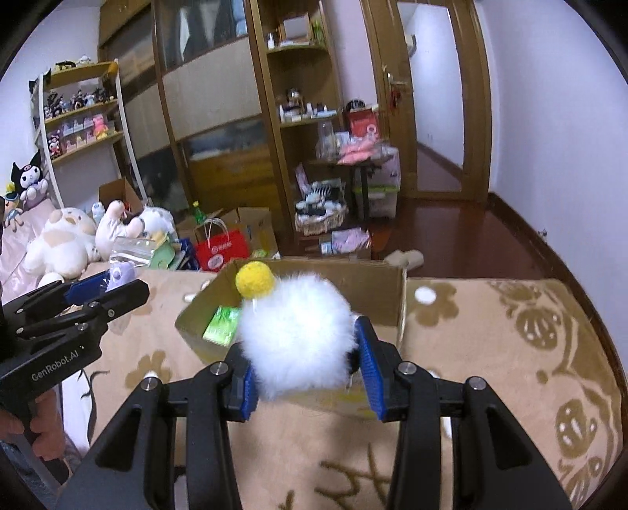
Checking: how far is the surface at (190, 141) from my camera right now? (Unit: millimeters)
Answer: ~1284 millimeters
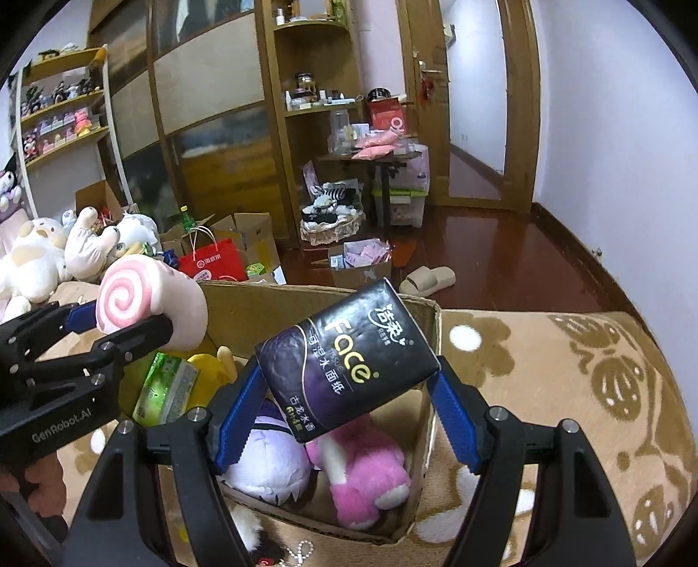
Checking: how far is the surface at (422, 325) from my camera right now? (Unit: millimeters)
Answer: ~177 millimeters
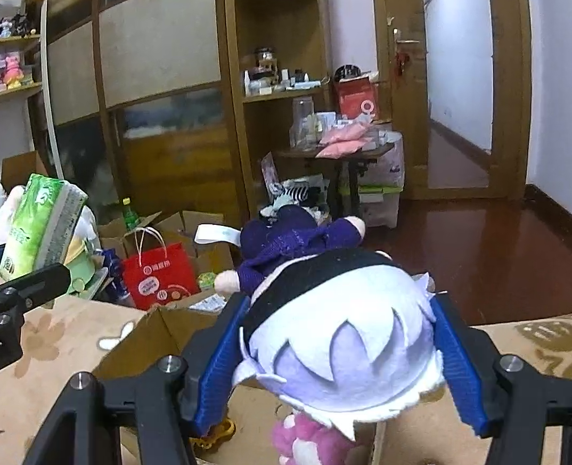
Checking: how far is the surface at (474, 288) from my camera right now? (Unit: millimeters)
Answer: ~1083 millimeters
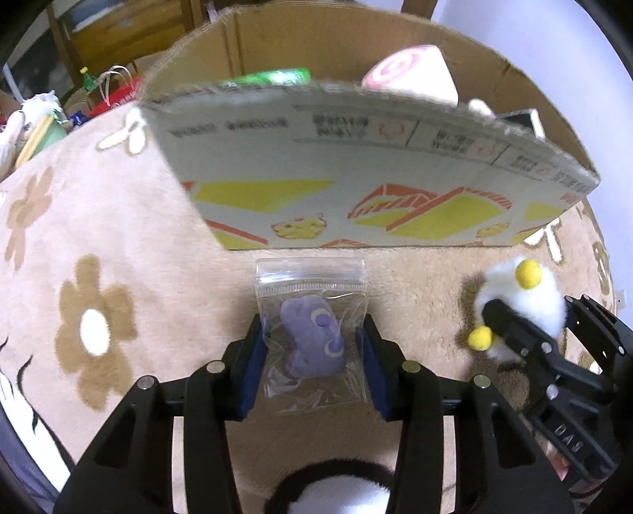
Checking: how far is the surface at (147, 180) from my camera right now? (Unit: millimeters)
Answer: ~135 millimeters
